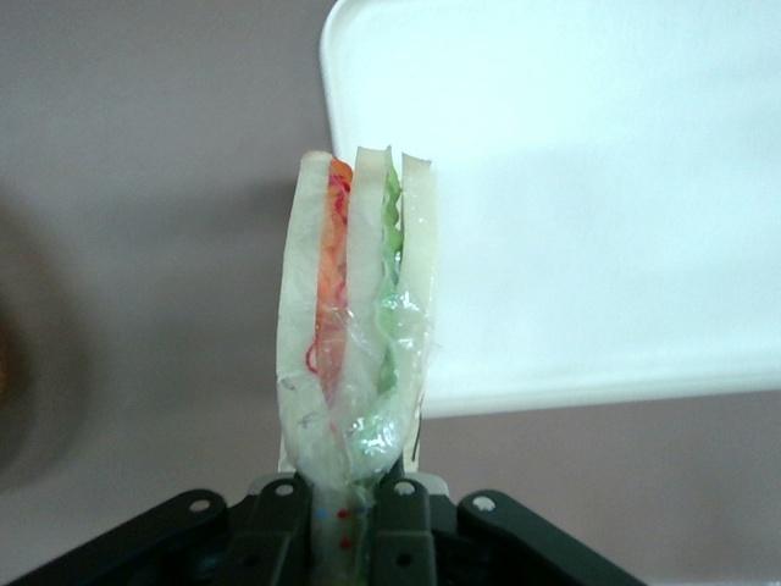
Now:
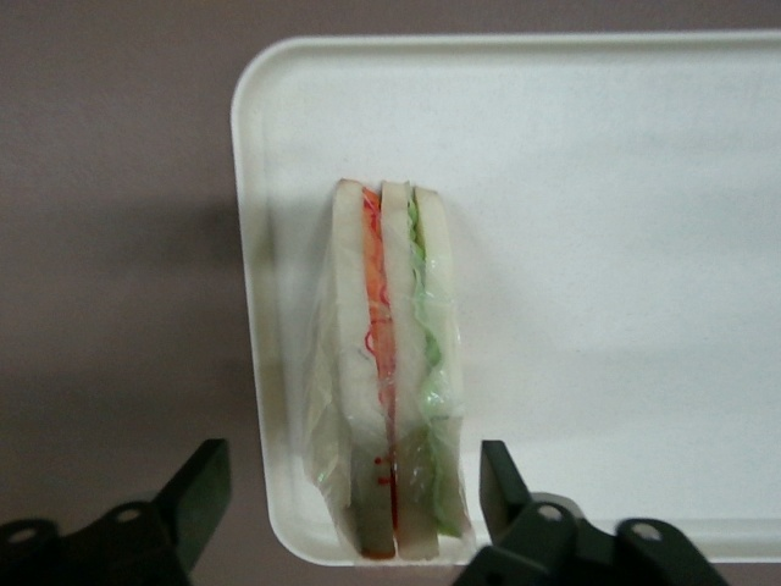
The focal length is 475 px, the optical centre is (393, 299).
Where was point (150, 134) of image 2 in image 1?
[256, 78]
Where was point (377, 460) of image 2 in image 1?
moved
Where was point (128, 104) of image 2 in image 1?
[238, 55]
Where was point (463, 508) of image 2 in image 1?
moved
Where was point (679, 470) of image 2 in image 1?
[700, 317]
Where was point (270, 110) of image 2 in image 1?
[348, 46]
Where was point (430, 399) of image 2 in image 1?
moved
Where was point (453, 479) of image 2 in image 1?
moved
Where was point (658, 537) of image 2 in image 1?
on the gripper
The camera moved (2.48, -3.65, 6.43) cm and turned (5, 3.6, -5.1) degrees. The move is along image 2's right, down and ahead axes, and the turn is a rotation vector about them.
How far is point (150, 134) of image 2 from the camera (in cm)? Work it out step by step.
In image 1: (256, 78)
Lens distortion: small
Without the rotation = (256, 78) rotated by (-5, -3.6, 5.1) degrees = (247, 111)
Parallax in x = 247 - 150 = 97 px
Pixels from centre = 247 - 393 = -146 px
Depth = (focal length * move right - pixels from centre * move ahead) / parallax = (475 * 2.48 - (-146) * 6.43) / 97 = (1178 - (-938.78)) / 97 = 2116.78 / 97 = 21.8 cm
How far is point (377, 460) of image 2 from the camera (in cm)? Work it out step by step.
In image 1: it moved, so can't triangulate
Estimated depth: about 15.2 cm
